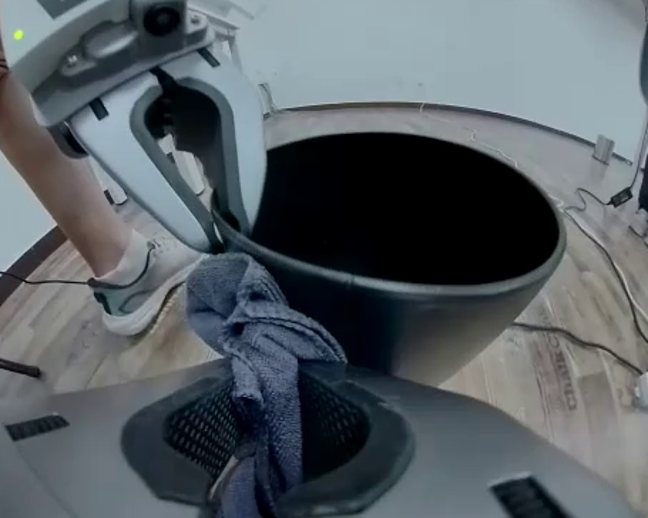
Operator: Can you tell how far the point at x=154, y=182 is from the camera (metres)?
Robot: 0.075 metres
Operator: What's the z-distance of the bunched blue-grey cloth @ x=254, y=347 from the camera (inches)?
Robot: 3.2 inches
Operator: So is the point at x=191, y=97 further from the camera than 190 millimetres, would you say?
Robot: no
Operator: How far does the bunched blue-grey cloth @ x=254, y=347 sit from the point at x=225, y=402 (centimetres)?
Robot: 2.4 centimetres
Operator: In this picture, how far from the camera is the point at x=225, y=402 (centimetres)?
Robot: 6.7 centimetres
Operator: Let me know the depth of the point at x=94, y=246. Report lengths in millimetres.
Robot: 201 millimetres
